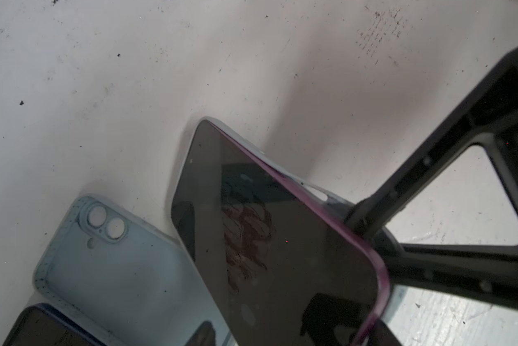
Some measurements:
Tell me: right or left, which way does the loose case seen at column 119, row 277 have to move to be centred across the width of the photo?
Right
Is the gap between the gripper fingertips and the phone seen at column 272, row 277 larger than 50 mm, measured in a straight line?
Nope
To get the loose case seen at column 119, row 277 over to the phone seen at column 272, row 277, would it have to move closer to the camera or farther from the camera?
Closer
